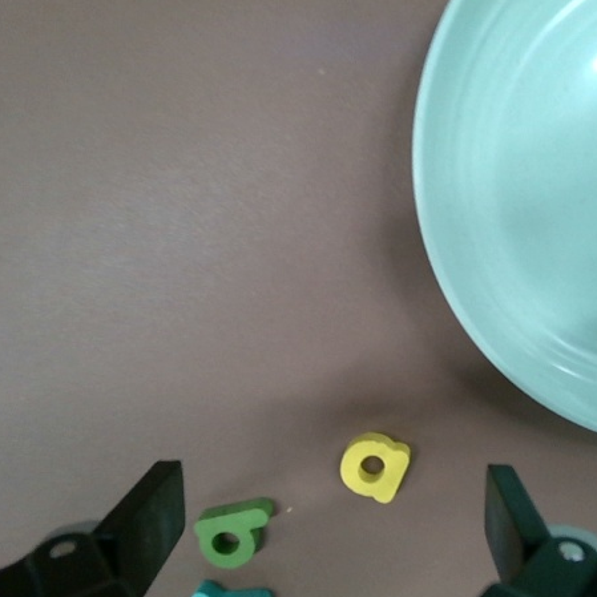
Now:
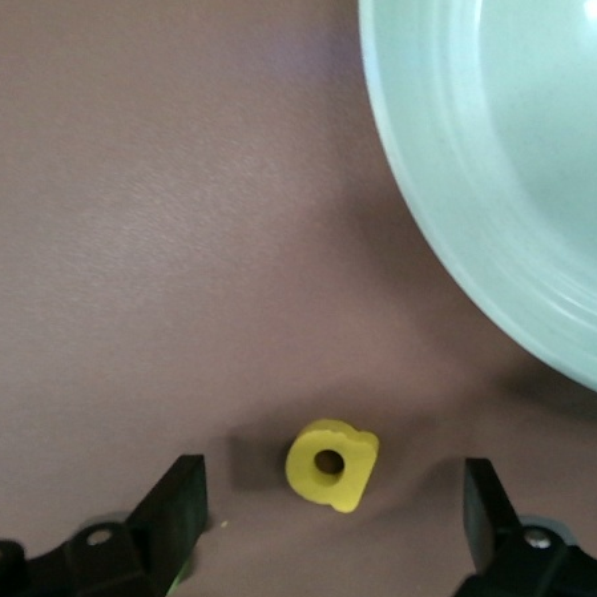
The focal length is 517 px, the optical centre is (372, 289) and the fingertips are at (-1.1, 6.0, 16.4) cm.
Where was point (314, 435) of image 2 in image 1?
[362, 444]
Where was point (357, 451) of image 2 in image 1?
[394, 457]
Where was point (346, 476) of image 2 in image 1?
[385, 475]
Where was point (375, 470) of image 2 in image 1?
[407, 471]
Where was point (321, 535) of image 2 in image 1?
[366, 521]
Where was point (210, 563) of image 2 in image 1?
[277, 540]
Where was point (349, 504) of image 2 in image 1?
[387, 497]
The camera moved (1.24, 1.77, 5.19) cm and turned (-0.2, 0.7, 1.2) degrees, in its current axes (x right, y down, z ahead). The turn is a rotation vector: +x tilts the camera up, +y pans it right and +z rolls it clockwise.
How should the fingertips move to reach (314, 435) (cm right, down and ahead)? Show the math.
In image 1: (362, 444)
Lens distortion: small
Without the rotation = (362, 444) rotated by (0.2, -0.7, -1.2) degrees = (359, 442)
Shift in x = 359 - 314 = 45 px
Pixels from centre = 359 - 372 = -13 px
Depth = (focal length · move right - pixels from centre · move ahead) / shift = (517 · 1.24 - (-13) · 5.19) / 45 = (641.08 - (-67.47)) / 45 = 708.55 / 45 = 15.7 cm
Right of the camera = (x - centre x) · depth / focal length = (314 - 372) · 15.7 / 517 = -1.8 cm
Down from the camera = (y - centre y) · depth / focal length = (435 - 289) · 15.7 / 517 = 4.4 cm
Offset = (right, down, depth) - fingertips = (-1.8, 4.4, 15.7) - (-1.1, 6.0, 16.4) = (-0.7, -1.6, -0.7) cm
Would closing now pinch that exact spot? maybe
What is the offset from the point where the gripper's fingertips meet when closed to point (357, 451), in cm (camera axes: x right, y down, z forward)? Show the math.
In image 1: (394, 457)
Lens distortion: small
Without the rotation = (394, 457) rotated by (0.2, -0.7, -1.2) degrees = (391, 454)
Shift in x = 391 - 357 = 34 px
Pixels from centre = 391 - 372 = 19 px
Depth = (focal length · move right - pixels from centre · move ahead) / shift = (517 · 1.24 - 19 · 5.19) / 34 = (641.08 - 98.61) / 34 = 542.47 / 34 = 16.0 cm
Right of the camera = (x - centre x) · depth / focal length = (357 - 372) · 16.0 / 517 = -0.5 cm
Down from the camera = (y - centre y) · depth / focal length = (451 - 289) · 16.0 / 517 = 5.0 cm
Offset = (right, down, depth) - fingertips = (-0.5, 5.0, 16.0) - (-1.1, 6.0, 16.4) = (0.6, -1.0, -0.4) cm
Would closing now pinch that exact spot? maybe
